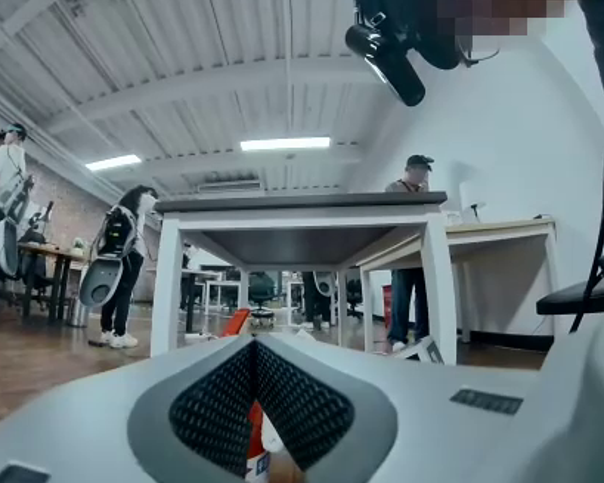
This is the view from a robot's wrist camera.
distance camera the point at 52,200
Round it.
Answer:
227cm
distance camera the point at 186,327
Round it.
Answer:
230cm
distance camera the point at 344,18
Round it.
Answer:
164cm
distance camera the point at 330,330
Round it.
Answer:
290cm
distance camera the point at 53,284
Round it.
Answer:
134cm
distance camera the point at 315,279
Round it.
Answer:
327cm
